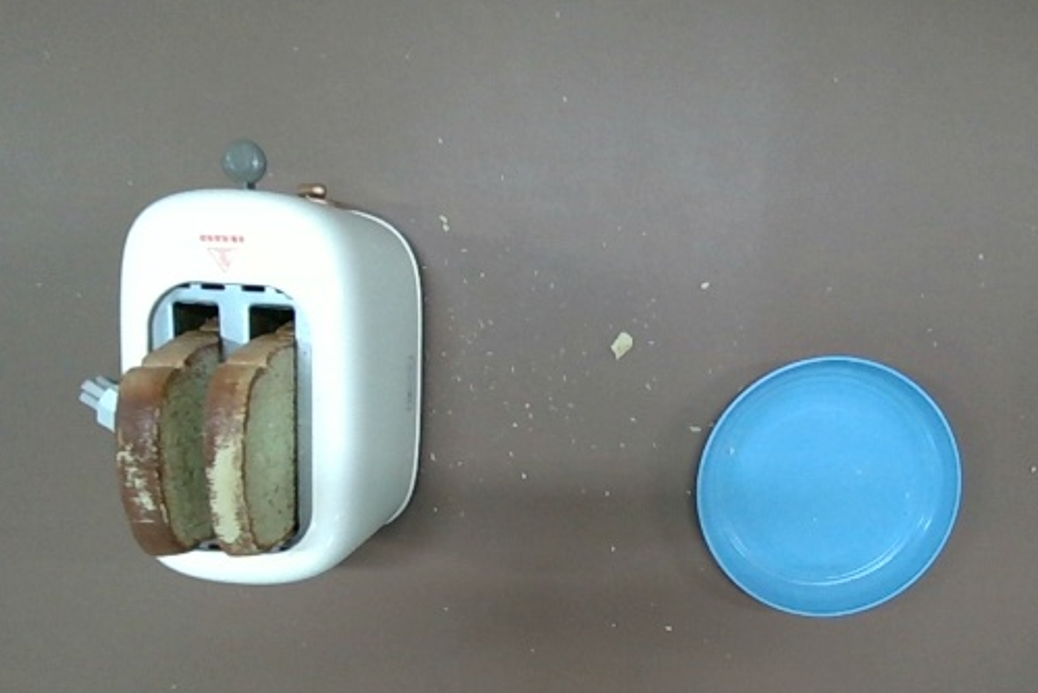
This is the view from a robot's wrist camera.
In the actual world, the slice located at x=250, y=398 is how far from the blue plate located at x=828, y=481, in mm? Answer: Straight line: 411mm.
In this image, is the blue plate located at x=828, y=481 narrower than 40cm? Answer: yes
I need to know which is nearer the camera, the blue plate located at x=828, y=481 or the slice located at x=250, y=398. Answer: I'd say the slice.
